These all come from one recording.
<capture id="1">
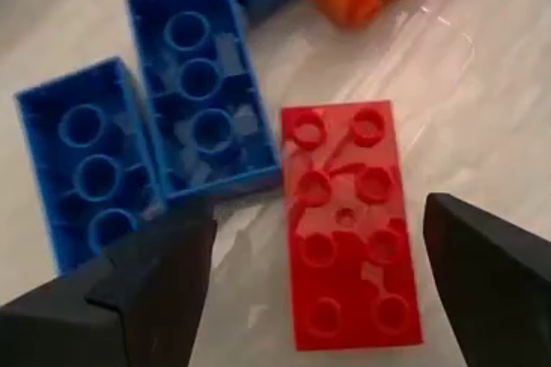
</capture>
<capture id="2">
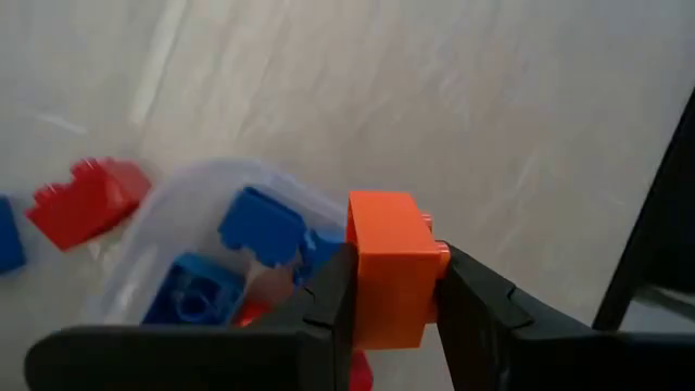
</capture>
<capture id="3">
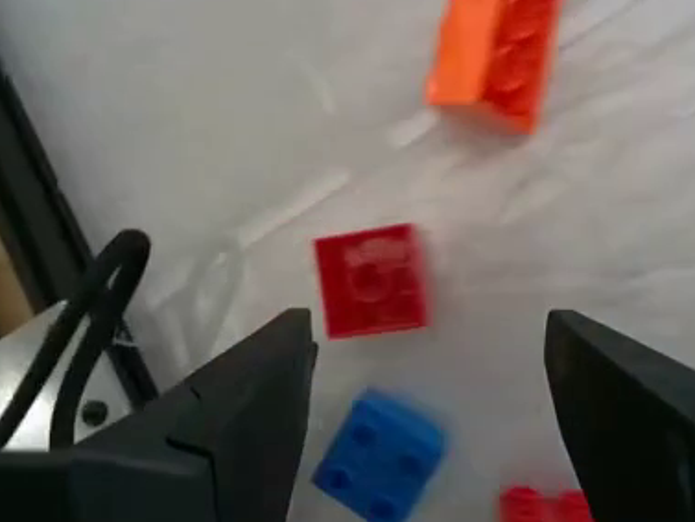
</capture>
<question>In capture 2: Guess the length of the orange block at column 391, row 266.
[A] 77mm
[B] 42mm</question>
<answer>[B] 42mm</answer>
